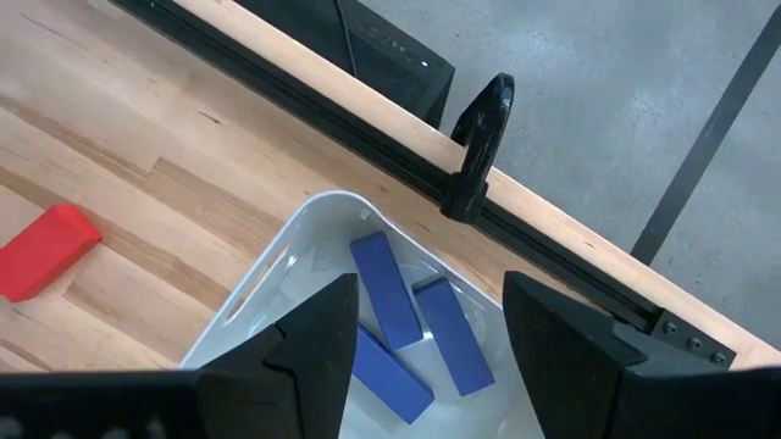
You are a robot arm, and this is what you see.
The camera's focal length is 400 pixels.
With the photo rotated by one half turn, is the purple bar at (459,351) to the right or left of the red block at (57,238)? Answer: left
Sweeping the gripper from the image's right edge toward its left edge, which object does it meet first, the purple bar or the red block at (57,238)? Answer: the purple bar
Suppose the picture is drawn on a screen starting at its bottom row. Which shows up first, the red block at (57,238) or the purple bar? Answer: the purple bar
